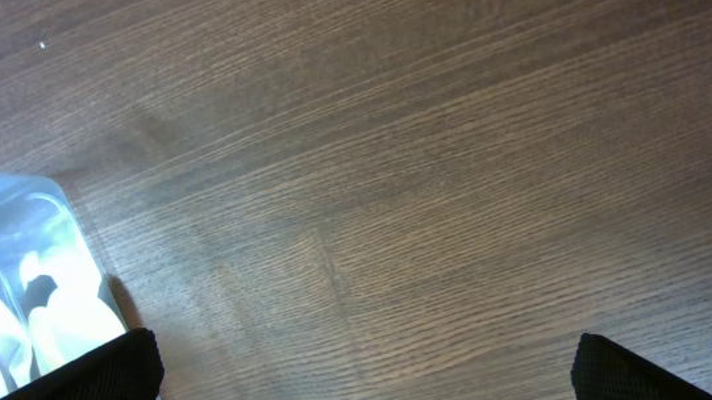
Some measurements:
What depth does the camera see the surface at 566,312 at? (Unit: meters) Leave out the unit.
0.228

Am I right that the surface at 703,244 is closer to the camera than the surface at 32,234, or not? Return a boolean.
true

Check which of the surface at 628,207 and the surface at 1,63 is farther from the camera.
surface at 1,63

